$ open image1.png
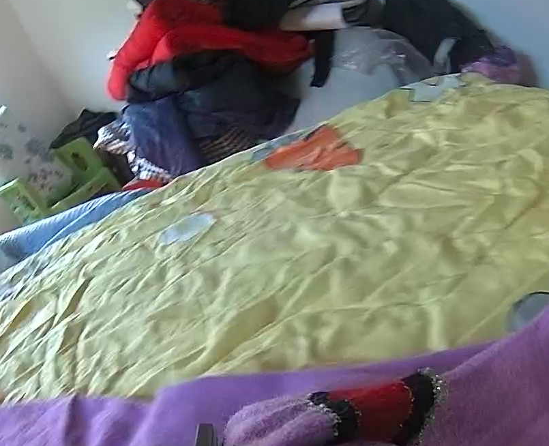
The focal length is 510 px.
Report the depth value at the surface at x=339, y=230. 13 inches
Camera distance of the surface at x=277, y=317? 10 inches
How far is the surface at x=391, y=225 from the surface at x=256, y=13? 53 inches
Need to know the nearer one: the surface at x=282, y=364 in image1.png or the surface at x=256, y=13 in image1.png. The surface at x=282, y=364 in image1.png
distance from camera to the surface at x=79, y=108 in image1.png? 108 inches
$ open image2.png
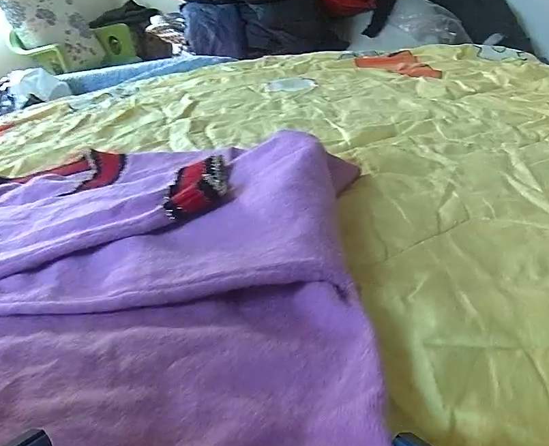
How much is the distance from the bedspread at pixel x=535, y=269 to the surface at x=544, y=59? 74 inches
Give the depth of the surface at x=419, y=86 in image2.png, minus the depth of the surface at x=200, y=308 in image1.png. 9 inches
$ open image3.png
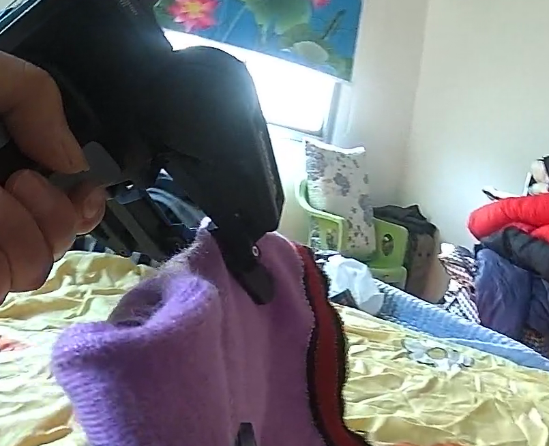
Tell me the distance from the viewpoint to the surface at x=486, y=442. 17 inches
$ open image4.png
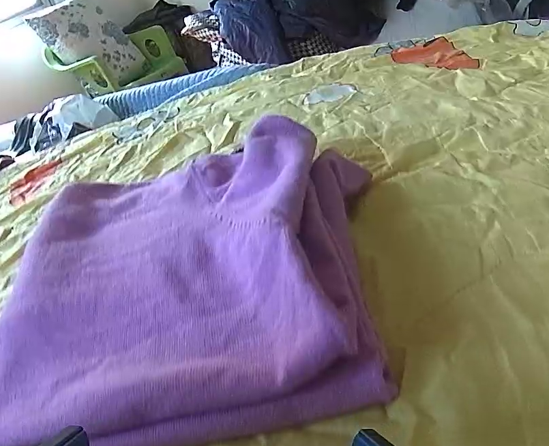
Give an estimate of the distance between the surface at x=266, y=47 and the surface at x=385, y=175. 49 inches
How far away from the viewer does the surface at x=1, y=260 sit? 19 inches
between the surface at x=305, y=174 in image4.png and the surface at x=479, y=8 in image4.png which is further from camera The surface at x=479, y=8 in image4.png
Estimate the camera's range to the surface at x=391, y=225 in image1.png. 12 inches
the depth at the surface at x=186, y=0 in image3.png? 87 inches
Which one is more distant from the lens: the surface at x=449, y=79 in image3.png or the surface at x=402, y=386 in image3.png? The surface at x=449, y=79 in image3.png
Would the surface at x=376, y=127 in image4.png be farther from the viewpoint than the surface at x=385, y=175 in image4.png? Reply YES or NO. YES
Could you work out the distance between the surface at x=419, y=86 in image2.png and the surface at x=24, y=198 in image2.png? 16 inches
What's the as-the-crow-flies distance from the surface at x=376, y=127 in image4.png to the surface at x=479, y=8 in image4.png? 49 inches
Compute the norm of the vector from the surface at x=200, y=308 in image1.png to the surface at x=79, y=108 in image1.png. 109 inches
